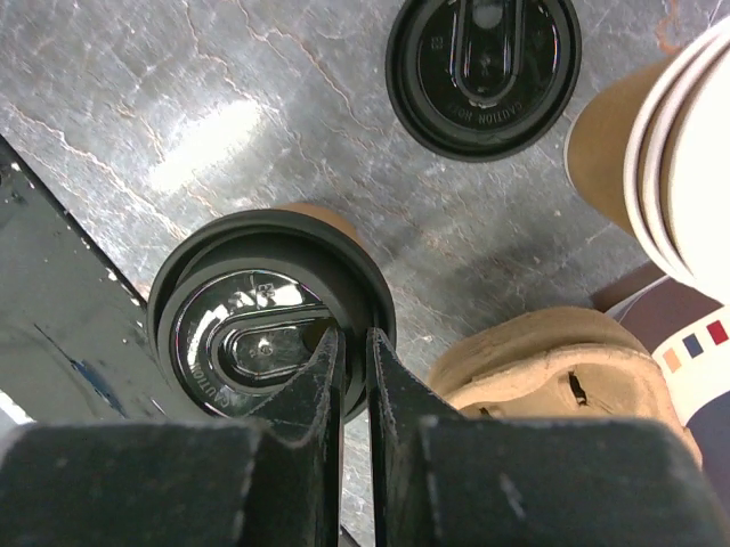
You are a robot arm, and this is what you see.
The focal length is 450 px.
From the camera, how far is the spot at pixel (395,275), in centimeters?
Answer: 24.6 cm
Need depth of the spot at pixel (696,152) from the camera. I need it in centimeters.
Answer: 10.9 cm
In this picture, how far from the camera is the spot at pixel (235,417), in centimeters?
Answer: 15.6 cm
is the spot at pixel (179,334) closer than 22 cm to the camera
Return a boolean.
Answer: true
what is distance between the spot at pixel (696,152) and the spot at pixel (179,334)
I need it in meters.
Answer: 0.157 m
